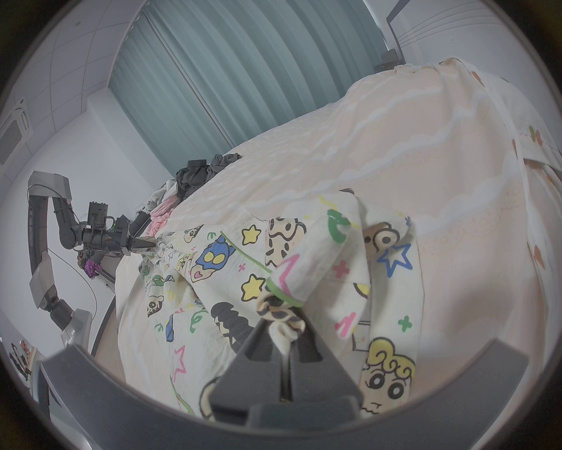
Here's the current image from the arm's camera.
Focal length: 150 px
[INFO] real distance the spot at 201,318 to the spot at 362,129: 256 mm
[INFO] real distance the spot at 172,313 to the spot at 223,241: 89 mm
[INFO] real distance the spot at 162,327 to the spot at 210,102: 1900 mm
